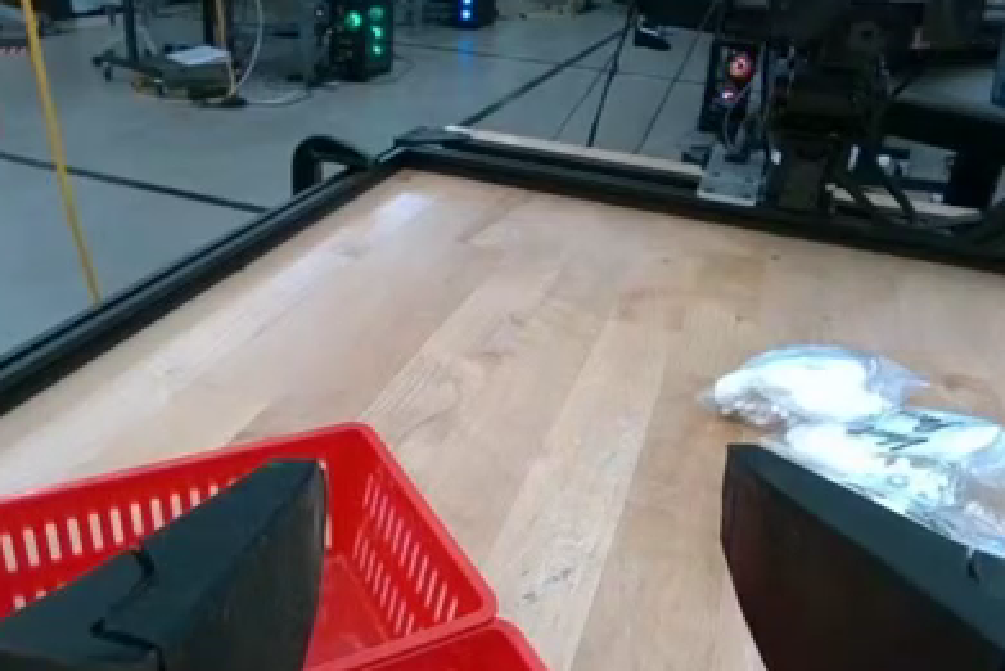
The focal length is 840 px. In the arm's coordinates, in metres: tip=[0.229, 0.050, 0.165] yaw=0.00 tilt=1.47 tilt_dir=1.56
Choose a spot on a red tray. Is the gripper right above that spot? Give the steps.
Red tray: pixel (16, 546)
Going straight down, the gripper lands: below the image
Gap right in the image ≈ -0.148 m
Gap up in the image ≈ 0.131 m
Image right, in the arm's axes = (cos(yaw), sin(yaw)) = (cos(0.00), sin(0.00)) = (1.000, 0.000)
Image up, in the arm's axes = (-sin(yaw), cos(yaw)) = (0.000, 1.000)
Move = gap right · image right + gap up · image up = -0.148 · (1.000, 0.000) + 0.131 · (0.000, 1.000) = (-0.148, 0.131) m
Target = tip + move = (0.229, 0.050) + (-0.148, 0.131) = (0.081, 0.181) m
Length of the move = √((-0.148)² + 0.131²) = 0.198 m
Lined up (within 0.02 m)? 0.198 ≥ 0.02, so no
